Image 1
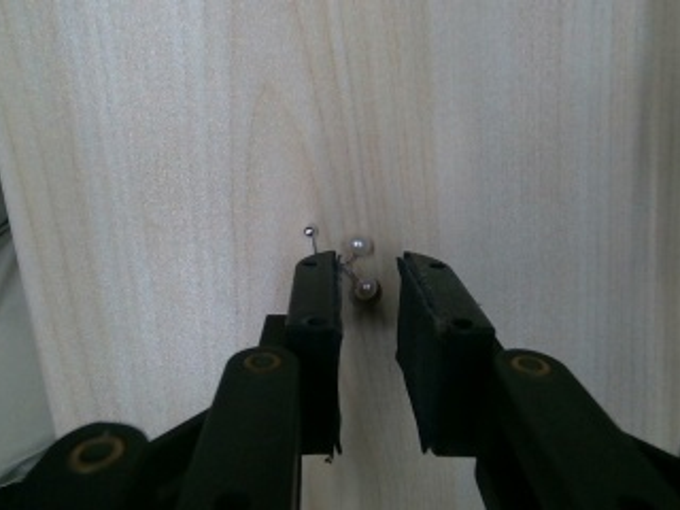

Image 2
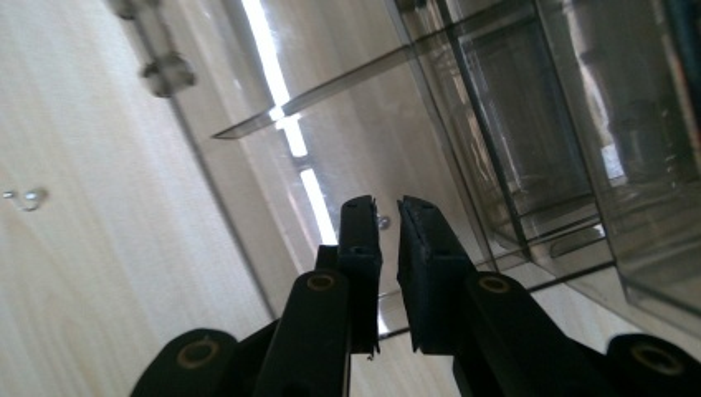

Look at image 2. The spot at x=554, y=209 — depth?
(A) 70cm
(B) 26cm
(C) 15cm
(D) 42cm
(C)
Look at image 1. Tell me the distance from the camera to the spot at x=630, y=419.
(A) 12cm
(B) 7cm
(A)
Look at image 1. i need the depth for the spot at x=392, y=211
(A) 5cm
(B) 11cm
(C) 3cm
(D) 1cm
(B)
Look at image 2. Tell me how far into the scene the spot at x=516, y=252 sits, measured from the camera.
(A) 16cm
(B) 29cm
(A)
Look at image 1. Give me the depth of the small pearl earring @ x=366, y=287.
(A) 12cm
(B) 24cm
(A)
